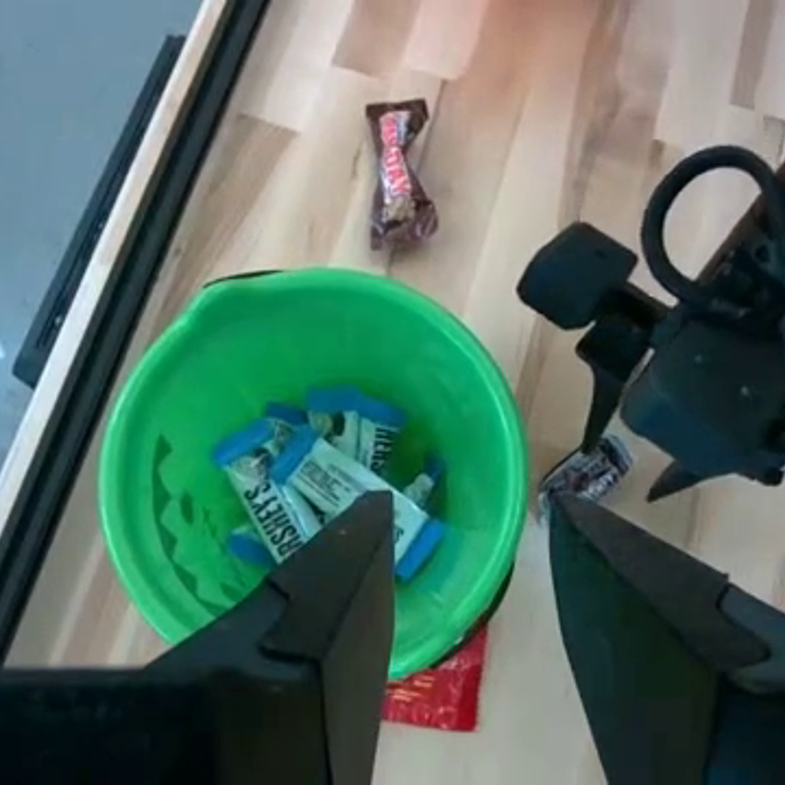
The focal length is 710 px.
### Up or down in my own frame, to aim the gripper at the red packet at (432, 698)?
down

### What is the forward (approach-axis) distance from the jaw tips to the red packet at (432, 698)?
20.6cm

